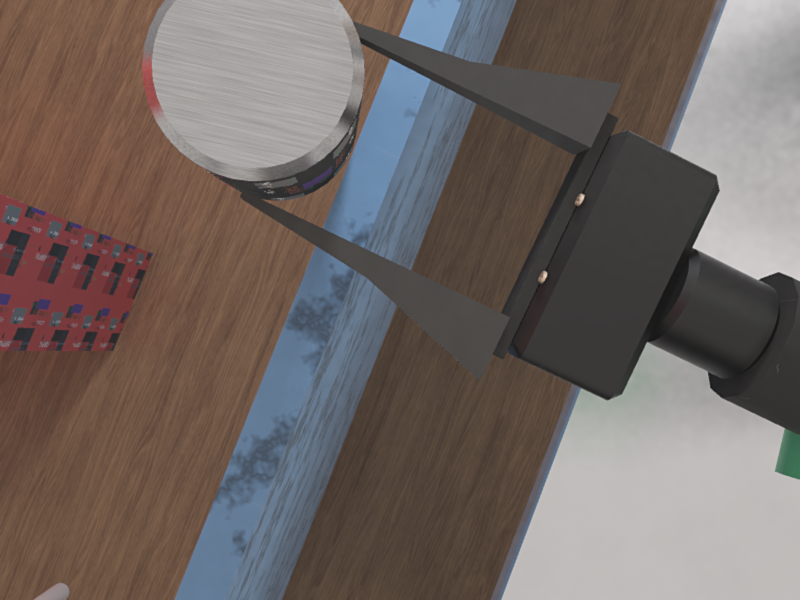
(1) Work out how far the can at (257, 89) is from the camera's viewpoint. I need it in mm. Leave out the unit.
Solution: 280
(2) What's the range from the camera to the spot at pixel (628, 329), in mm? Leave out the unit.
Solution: 336
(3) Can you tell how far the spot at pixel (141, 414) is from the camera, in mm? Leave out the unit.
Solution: 1333
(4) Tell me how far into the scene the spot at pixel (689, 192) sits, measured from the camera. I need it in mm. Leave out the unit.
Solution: 335
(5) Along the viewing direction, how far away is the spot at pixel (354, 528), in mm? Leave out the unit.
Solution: 1322
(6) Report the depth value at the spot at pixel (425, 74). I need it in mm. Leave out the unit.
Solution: 341
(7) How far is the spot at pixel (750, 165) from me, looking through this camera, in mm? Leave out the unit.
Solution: 667
